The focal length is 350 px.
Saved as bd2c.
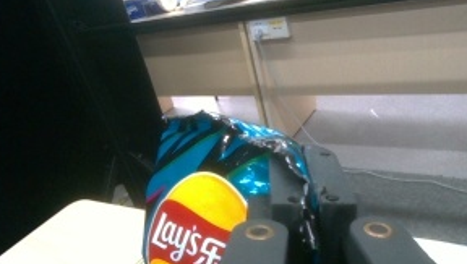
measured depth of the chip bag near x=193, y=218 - 0.4 ft
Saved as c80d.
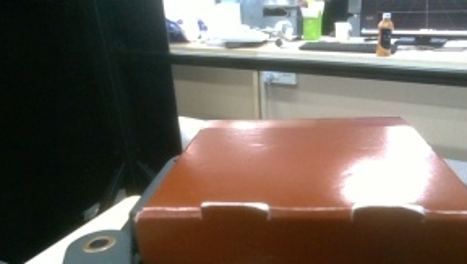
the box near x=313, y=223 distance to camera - 0.2 ft
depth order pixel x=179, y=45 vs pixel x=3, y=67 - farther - pixel x=179, y=45
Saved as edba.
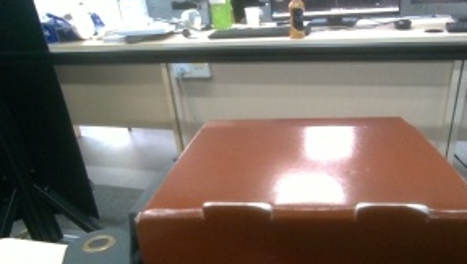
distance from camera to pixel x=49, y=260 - 1.6 ft
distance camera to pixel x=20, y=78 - 4.0 ft
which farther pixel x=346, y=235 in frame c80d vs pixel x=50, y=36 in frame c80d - pixel x=50, y=36 in frame c80d
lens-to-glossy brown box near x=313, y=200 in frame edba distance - 0.2 ft
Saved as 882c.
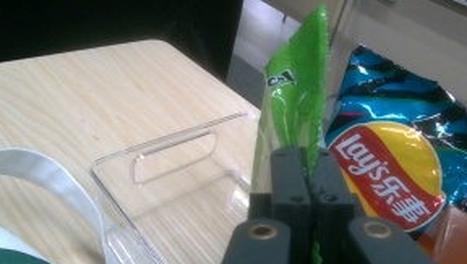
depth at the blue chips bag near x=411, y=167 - 0.5 ft
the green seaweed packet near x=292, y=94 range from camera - 0.4 ft
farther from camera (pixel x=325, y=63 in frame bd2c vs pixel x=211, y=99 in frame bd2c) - pixel x=211, y=99 in frame bd2c
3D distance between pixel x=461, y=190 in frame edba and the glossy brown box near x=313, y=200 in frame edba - 0.1 ft
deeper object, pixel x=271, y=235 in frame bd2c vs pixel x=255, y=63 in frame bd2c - pixel x=255, y=63 in frame bd2c
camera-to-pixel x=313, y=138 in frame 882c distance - 0.3 ft
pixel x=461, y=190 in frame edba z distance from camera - 0.2 ft
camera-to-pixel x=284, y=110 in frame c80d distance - 5.6 ft
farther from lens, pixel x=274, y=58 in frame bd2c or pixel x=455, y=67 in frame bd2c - pixel x=274, y=58 in frame bd2c
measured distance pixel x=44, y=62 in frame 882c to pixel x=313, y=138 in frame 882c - 1.6 ft
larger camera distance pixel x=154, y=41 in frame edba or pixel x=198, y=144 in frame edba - pixel x=154, y=41 in frame edba
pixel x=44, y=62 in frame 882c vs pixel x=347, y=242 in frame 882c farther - pixel x=44, y=62 in frame 882c
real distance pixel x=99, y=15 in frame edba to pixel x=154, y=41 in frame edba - 1.8 ft
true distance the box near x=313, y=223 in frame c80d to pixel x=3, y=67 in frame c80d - 4.6 ft
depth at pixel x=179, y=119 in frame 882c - 1.4 ft
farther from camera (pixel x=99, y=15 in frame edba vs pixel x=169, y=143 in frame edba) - pixel x=169, y=143 in frame edba
